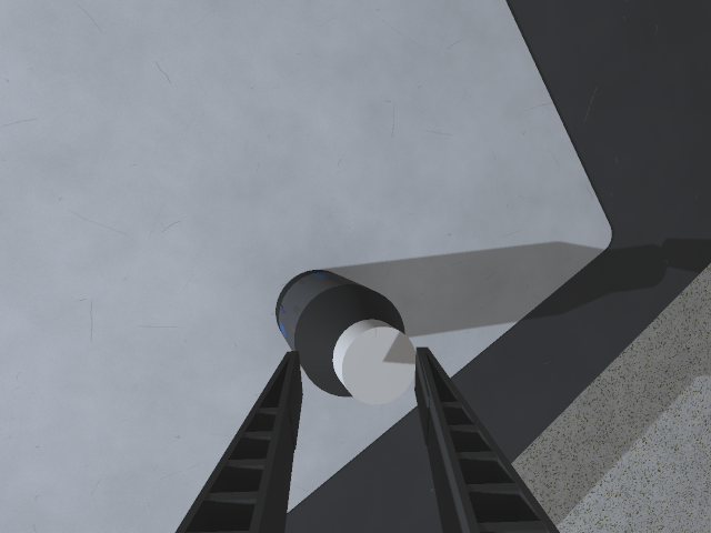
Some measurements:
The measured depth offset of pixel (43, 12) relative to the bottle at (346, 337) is 4.5 cm.
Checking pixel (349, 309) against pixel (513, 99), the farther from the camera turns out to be pixel (513, 99).
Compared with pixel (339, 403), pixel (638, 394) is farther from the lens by 118.5 cm.
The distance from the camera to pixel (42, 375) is 23.1 cm.
